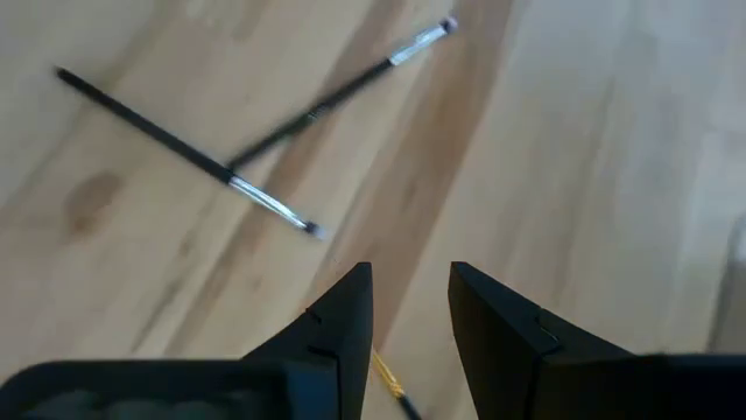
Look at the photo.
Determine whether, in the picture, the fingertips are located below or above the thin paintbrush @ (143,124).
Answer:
In the picture, the fingertips are below the thin paintbrush @ (143,124).
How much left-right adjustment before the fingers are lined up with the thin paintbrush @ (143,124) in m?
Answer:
With respect to the gripper tips, the lateral displacement of the thin paintbrush @ (143,124) is 0.127 m to the left.
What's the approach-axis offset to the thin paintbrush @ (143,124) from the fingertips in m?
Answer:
Along the gripper's pointing direction, the thin paintbrush @ (143,124) lies ahead of the fingertips by 0.091 m.
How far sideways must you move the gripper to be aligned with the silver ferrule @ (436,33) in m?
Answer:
Measured left/right from the fingertips, the silver ferrule @ (436,33) sits 0.023 m to the right.
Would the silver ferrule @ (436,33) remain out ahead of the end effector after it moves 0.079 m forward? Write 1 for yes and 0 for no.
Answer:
1
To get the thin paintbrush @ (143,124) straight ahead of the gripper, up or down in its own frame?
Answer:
To aim directly at the thin paintbrush @ (143,124), the end effector must shift, in its own frame, up.
